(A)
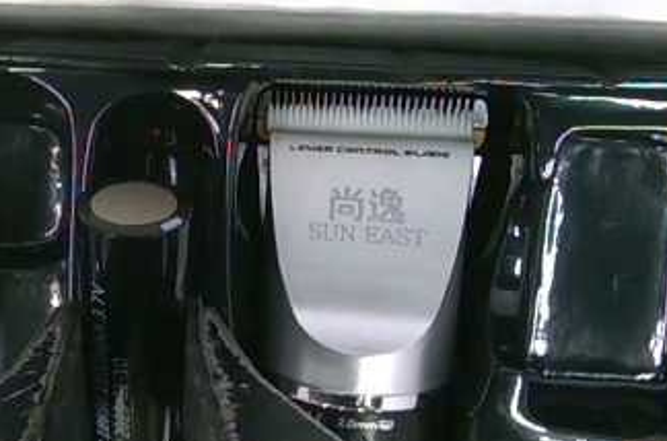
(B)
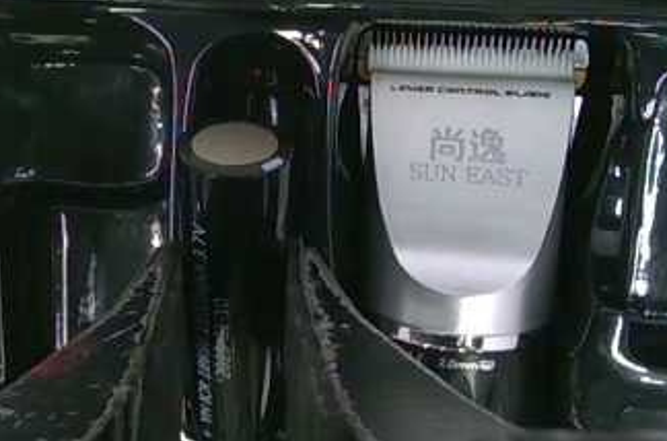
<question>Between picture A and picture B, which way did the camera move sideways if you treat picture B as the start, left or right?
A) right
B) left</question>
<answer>A) right</answer>
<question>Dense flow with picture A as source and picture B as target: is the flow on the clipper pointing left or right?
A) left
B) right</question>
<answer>B) right</answer>
